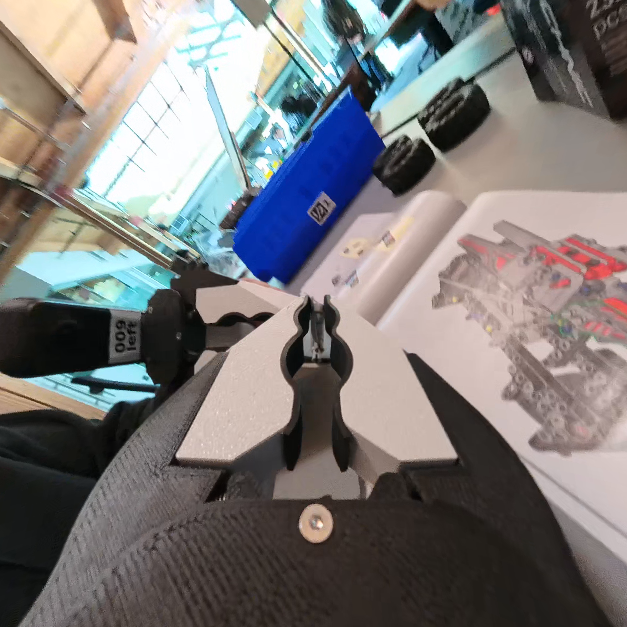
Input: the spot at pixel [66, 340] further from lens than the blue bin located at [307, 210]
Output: No.
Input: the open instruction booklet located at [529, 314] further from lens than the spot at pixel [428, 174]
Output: No.
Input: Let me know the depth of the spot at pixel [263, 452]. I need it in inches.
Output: Approximately 2.6 inches.
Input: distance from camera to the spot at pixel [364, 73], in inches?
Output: Approximately 124.0 inches.
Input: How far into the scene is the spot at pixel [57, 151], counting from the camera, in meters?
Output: Approximately 4.204 meters.
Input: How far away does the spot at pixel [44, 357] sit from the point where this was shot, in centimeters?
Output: Approximately 16.1 centimeters.
